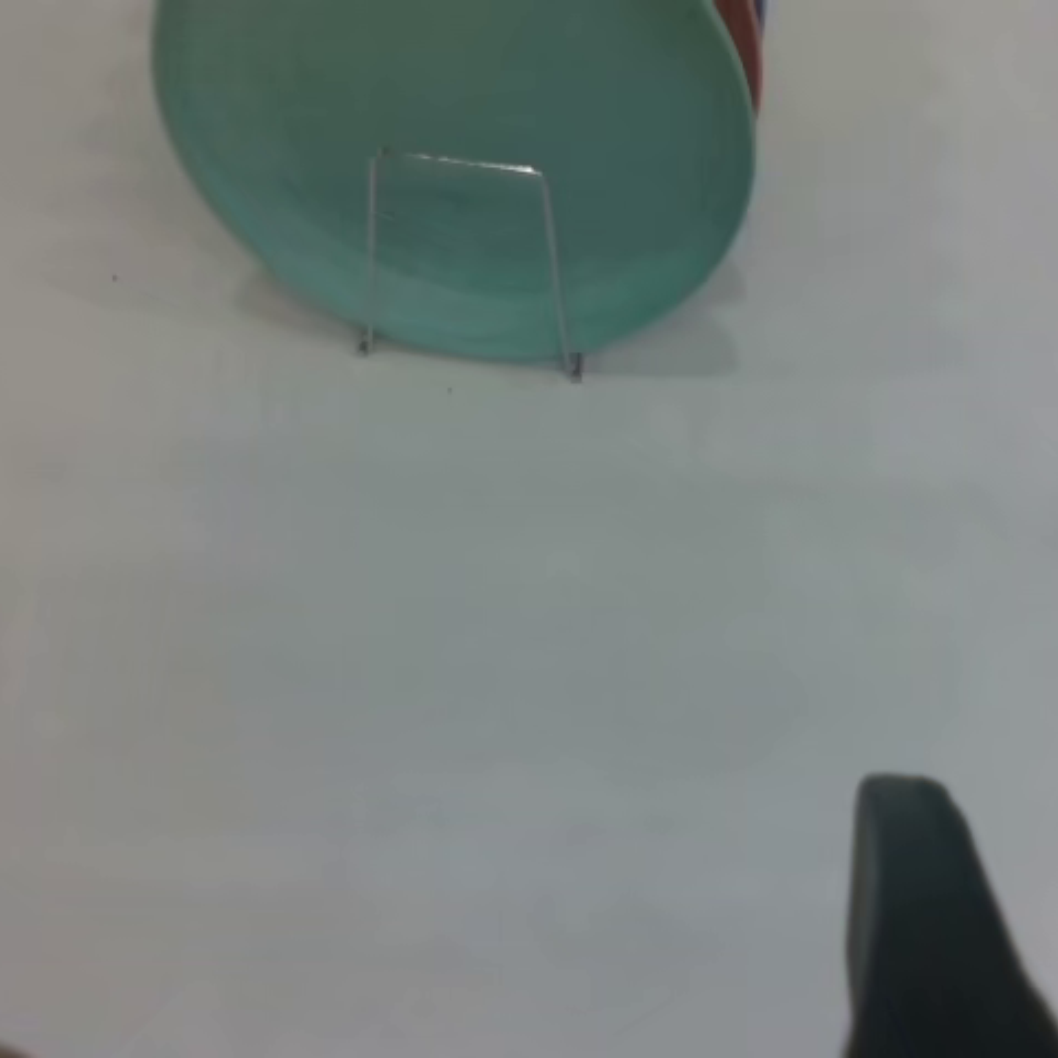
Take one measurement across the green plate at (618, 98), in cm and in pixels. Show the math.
True size ≈ 21.0 cm
Edge pixels: (195, 180), (750, 180)
Size in pixels = 750 - 195 = 555 px
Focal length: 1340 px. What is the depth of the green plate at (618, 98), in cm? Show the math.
Depth = focal length · true size / size in pixels = 1340 · 21.0 / 555 = 50.7 cm
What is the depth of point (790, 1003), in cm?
41.8
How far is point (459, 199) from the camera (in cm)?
54.0
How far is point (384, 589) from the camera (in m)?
0.484
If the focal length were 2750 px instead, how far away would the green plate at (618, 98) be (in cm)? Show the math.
Depth = focal length · true size / size in pixels = 2750 · 21.0 / 555 = 104.1 cm
